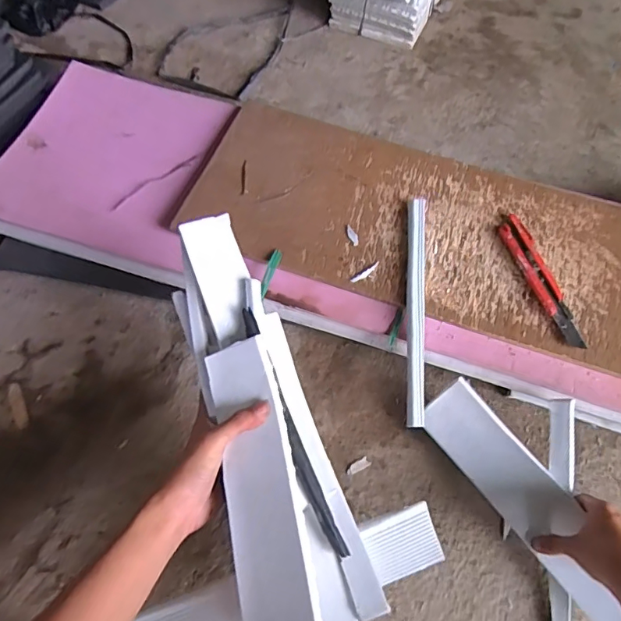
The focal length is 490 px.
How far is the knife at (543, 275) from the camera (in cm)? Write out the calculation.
Opposite edges: (503, 215), (581, 348)
Real span across the line of sight ≈ 17.8 cm
Apparent span = √((581 − 503)² + (348 − 215)²) = 154 px
Distance = focal length × real span / apparent span = 490 × 17.8 / 154 = 56.6 cm
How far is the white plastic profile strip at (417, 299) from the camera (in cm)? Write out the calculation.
Opposite edges: (417, 198), (414, 427)
Real span across the line of sight ≈ 25.5 cm
Apparent span = √((417 − 414)² + (427 − 198)²) = 229 px
Distance = focal length × real span / apparent span = 490 × 25.5 / 229 = 54.6 cm
